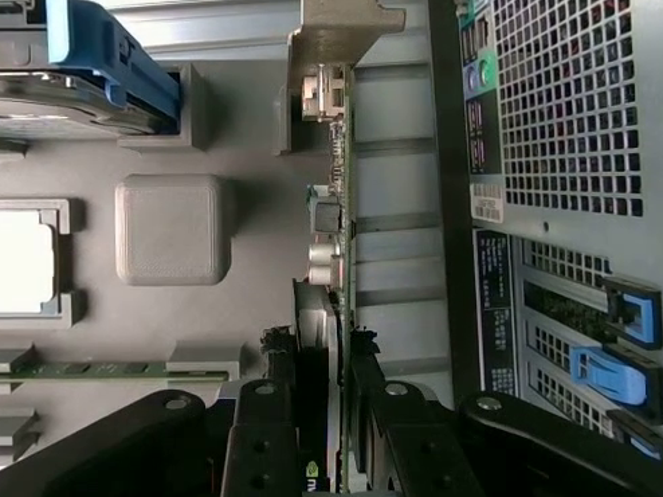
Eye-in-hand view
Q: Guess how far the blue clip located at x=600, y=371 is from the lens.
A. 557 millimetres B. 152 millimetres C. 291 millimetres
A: B. 152 millimetres
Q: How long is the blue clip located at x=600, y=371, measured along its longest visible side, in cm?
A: 2.2 centimetres.
